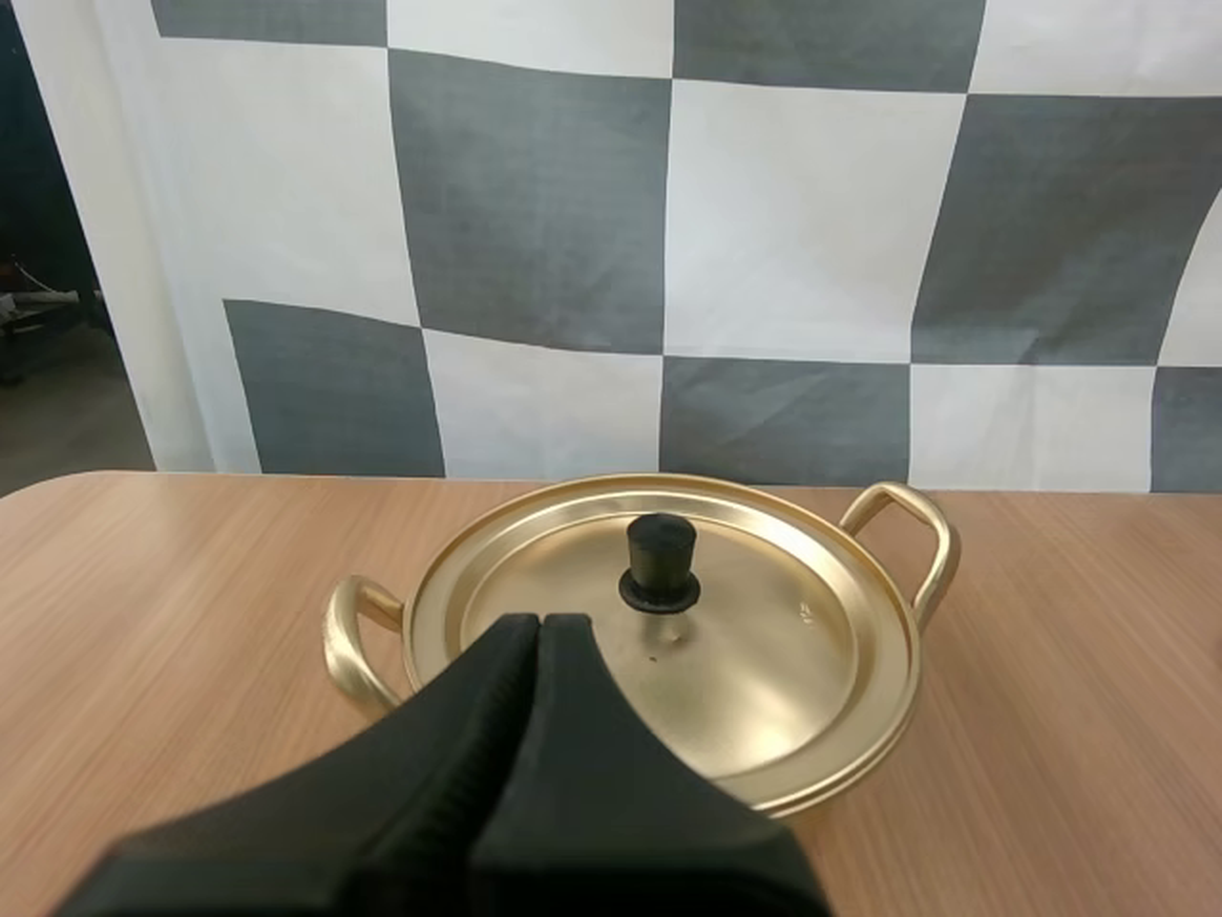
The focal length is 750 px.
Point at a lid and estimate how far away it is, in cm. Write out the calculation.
Position in the image: (757, 639)
Endpoints: (455, 540), (911, 704)
Span in the image = √((911 - 455)² + (704 - 540)²) = 485 px
Actual span ≈ 16.9 cm
Depth = focal length × actual span / span in the image = 750 × 16.9 / 485 = 26.1 cm
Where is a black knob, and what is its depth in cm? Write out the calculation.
Position in the image: (659, 583)
Endpoints: (659, 514), (659, 612)
Span in the image = 612 - 514 = 98 px
Actual span ≈ 3.2 cm
Depth = focal length × actual span / span in the image = 750 × 3.2 / 98 = 24.5 cm
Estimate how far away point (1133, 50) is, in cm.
37.2
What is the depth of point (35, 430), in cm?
213.7
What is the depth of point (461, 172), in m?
0.424
